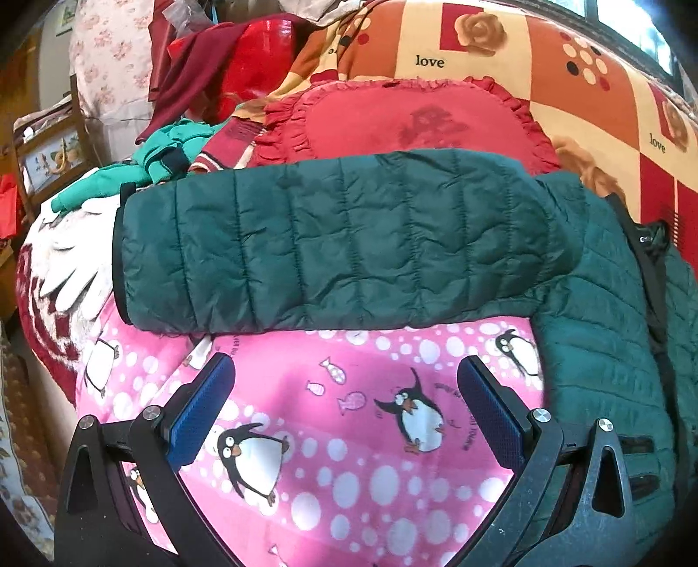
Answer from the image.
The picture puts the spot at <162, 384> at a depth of 17 cm.
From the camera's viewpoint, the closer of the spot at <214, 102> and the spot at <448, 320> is the spot at <448, 320>.
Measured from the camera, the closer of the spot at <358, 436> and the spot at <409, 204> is the spot at <358, 436>.
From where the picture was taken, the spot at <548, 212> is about 20 cm away.
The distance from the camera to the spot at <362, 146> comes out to 28 cm.
